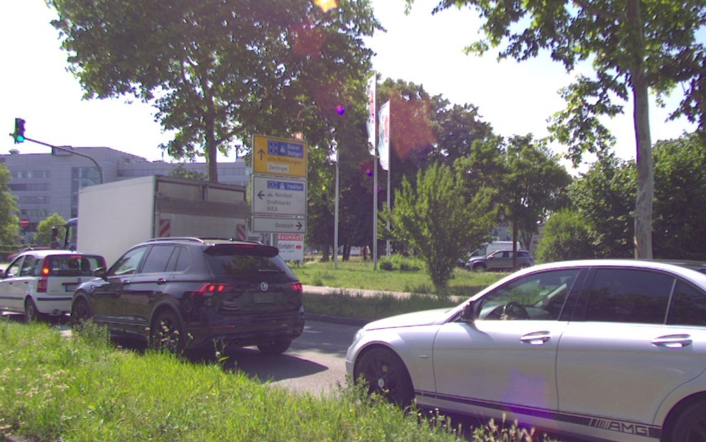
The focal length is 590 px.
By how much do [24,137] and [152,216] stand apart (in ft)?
32.8

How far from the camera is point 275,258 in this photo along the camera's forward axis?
8.38 meters

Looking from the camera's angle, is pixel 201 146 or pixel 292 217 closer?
pixel 292 217

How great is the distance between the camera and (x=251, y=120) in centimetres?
2221

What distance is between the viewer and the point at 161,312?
7982 mm

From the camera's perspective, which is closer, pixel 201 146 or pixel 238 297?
pixel 238 297

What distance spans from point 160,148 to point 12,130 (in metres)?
5.21

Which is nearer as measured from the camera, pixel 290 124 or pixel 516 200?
pixel 290 124

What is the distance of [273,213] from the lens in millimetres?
18505

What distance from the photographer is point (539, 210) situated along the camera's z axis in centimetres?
2857

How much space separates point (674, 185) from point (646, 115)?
6779mm

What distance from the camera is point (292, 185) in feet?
62.3

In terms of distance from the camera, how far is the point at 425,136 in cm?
5767

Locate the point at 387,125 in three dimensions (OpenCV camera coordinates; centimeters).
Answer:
(246, -659, 4233)

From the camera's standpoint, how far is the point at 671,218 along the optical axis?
646 inches

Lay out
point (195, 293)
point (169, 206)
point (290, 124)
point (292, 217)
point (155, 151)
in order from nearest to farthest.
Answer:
point (195, 293) < point (169, 206) < point (292, 217) < point (155, 151) < point (290, 124)

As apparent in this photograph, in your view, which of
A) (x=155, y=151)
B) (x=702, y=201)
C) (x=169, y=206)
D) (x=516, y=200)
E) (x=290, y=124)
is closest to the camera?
(x=169, y=206)

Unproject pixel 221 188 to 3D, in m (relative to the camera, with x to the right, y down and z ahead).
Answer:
(-3.29, -0.77, 15.14)

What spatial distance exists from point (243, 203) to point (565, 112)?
846 cm

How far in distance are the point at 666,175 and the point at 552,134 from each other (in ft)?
13.5

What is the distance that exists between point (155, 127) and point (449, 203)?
37.0ft

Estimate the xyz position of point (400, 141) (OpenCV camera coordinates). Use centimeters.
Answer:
(466, -745, 5771)

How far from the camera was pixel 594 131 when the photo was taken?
1431 cm
